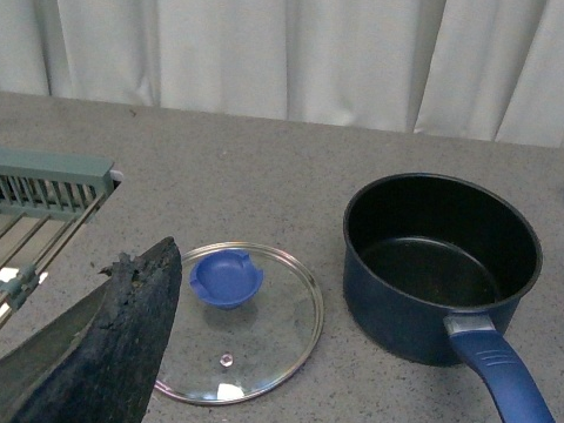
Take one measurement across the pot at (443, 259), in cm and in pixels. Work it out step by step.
True span ≈ 13.2 cm
Edge pixels: (357, 323), (517, 304)
Span in pixels = √((517 - 357)² + (323 - 304)²) = 161 px
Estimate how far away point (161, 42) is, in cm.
69.3
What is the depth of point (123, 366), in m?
0.08
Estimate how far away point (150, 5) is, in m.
0.67
